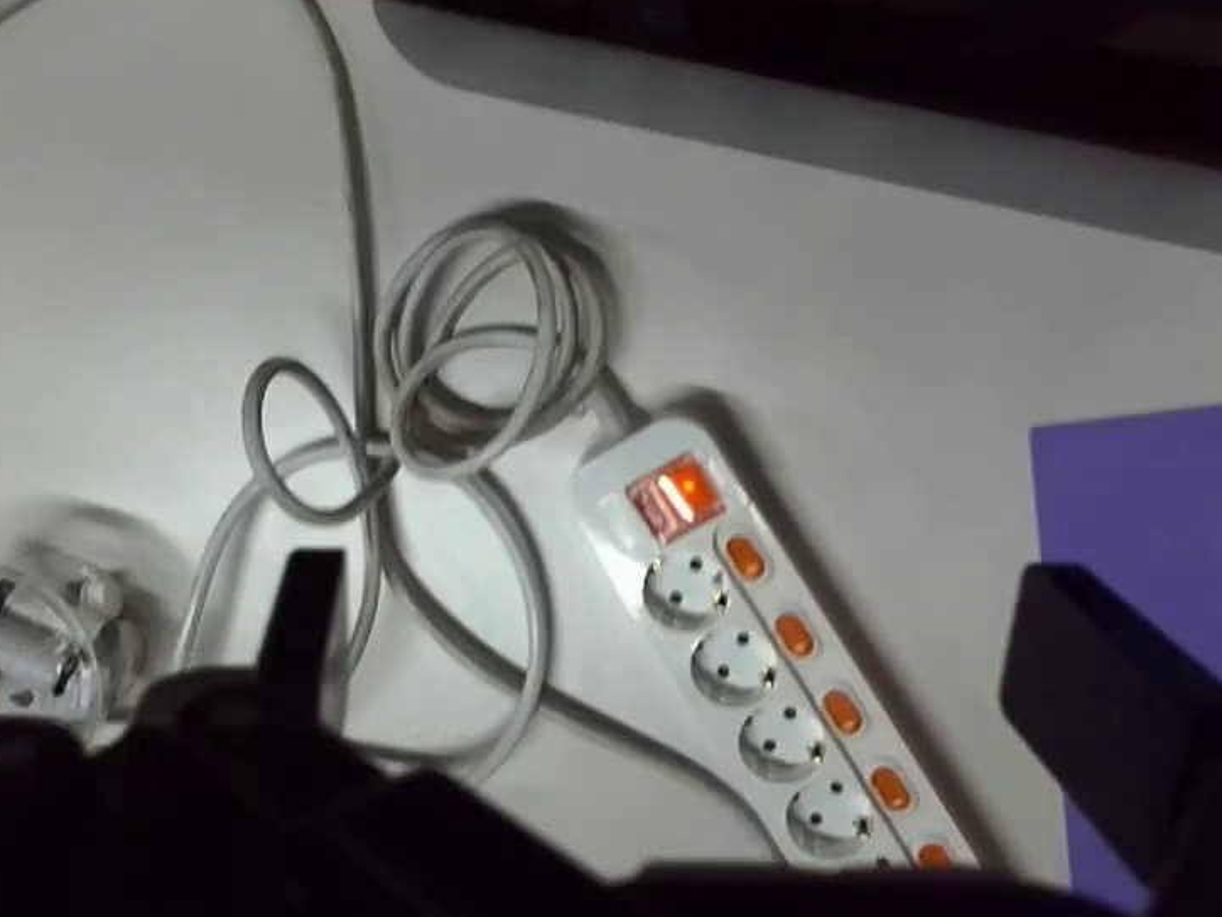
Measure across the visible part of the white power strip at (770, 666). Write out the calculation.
Physical span ≈ 8.0 cm
Edges: (689, 718), (836, 625)
Span in the image = √((836 − 689)² + (718 − 625)²) = 174 px
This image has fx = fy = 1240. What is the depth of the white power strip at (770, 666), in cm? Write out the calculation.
Distance = focal length × physical span / span in the image = 1240 × 8.0 / 174 = 57.0 cm
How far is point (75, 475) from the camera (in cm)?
66.6
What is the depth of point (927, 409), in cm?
56.8
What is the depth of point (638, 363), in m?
0.592
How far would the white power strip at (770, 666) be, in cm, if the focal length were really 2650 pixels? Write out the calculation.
Distance = focal length × physical span / span in the image = 2650 × 8.0 / 174 = 121.8 cm
